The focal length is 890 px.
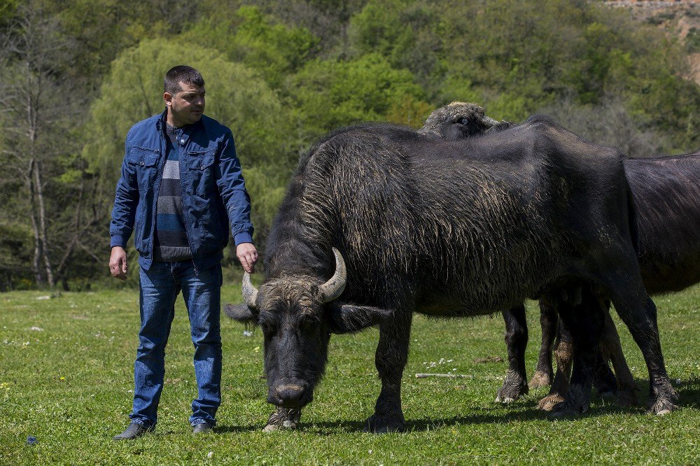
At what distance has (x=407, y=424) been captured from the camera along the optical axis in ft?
28.9

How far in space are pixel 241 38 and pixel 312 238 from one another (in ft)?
217

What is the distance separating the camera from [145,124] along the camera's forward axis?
827cm

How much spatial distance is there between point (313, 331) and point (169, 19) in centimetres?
7046

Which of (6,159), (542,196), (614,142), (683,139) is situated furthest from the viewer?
(683,139)

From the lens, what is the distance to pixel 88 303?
27.8 metres

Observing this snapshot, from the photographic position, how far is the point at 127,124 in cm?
4394

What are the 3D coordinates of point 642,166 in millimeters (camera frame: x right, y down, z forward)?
(3632, -820, 11070)

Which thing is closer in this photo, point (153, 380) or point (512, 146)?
point (153, 380)

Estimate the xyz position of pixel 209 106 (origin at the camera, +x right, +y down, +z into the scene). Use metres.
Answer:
(-7.06, -6.35, 44.91)

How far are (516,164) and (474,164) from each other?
0.47 metres

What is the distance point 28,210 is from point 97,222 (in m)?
4.12

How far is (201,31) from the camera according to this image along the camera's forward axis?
2660 inches

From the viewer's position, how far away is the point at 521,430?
8.14 meters

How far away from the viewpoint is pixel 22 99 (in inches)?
1871

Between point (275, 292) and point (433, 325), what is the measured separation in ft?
39.6

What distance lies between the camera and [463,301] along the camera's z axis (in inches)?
364

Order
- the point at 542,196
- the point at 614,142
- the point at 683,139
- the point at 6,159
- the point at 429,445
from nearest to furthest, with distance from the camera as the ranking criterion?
the point at 429,445, the point at 542,196, the point at 6,159, the point at 614,142, the point at 683,139

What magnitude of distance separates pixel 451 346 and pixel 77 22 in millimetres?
56073

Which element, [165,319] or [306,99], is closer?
[165,319]

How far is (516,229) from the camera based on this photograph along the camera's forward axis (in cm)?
930

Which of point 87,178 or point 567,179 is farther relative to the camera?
point 87,178

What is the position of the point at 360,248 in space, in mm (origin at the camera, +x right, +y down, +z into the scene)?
(98, 152, 8594)
